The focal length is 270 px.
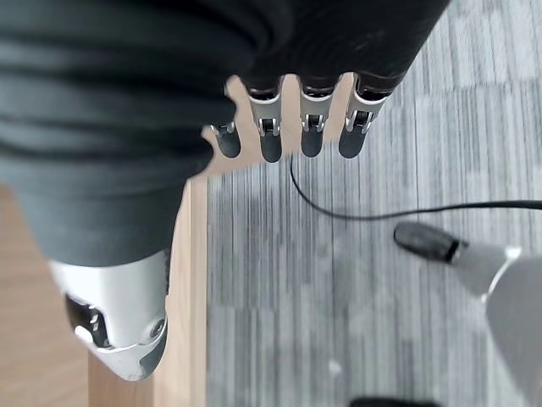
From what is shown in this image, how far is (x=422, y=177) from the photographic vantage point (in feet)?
1.877

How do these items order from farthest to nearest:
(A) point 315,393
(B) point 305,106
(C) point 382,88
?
(A) point 315,393, (B) point 305,106, (C) point 382,88

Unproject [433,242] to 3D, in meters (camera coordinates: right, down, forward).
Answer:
(0.357, 0.053, 0.547)

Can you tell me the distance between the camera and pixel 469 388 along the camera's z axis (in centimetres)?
51.1

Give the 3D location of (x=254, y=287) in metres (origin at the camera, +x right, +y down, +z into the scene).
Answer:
(-0.006, 0.184, 0.695)

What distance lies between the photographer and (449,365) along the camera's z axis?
526 millimetres

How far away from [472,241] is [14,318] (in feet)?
2.530

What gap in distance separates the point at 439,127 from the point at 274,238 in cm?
43.2

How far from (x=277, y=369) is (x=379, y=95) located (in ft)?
2.245

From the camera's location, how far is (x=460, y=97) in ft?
1.837

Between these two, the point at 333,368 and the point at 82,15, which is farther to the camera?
the point at 333,368

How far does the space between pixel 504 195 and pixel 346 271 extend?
0.333 metres

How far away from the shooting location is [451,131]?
0.560m

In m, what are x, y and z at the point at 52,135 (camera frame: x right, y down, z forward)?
(-0.030, -0.012, 0.040)

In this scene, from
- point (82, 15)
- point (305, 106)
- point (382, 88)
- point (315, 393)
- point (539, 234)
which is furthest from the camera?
point (315, 393)

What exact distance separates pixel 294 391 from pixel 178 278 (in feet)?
1.287

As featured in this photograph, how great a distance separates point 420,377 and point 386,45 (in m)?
0.670

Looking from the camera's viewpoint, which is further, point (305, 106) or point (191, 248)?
point (191, 248)

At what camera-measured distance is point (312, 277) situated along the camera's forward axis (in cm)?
63.9

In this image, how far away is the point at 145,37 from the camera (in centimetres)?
3.9

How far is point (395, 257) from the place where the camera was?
0.577m

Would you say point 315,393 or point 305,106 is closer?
point 305,106

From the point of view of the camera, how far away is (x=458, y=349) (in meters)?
0.524
